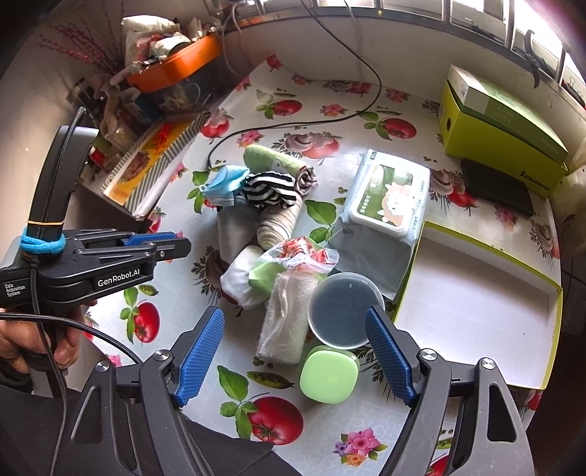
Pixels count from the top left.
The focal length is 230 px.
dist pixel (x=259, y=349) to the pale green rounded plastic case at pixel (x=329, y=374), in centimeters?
8.4
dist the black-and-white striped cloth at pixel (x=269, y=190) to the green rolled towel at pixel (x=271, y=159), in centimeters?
8.9
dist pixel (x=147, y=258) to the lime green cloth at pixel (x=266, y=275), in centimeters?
12.7
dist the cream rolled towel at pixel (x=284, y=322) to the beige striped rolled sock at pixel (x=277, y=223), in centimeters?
10.8
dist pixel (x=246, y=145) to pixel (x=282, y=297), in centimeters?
31.9
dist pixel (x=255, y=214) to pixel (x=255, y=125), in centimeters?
26.1
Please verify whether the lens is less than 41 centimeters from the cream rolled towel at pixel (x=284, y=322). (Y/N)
Y
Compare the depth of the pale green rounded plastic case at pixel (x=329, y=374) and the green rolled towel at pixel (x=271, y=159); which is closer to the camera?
pale green rounded plastic case
